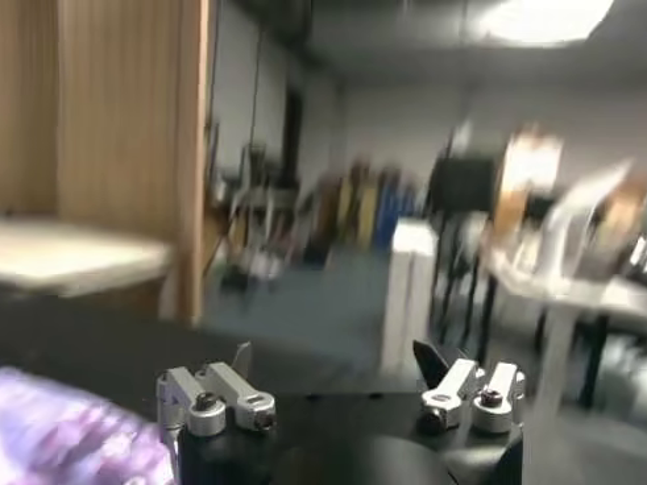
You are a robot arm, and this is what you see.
Point (40, 318) vs the lavender fabric at (15, 434): is the first one farther from the camera? True or false? -> true
What's the z-distance of point (28, 233) from the camera? -> around 1.27 meters
Is point (527, 270) at less than 3 meters from the camera? True or false? -> true
Kindly provide the distance between point (543, 399) and the lavender fabric at (15, 434). -> around 1.41 meters
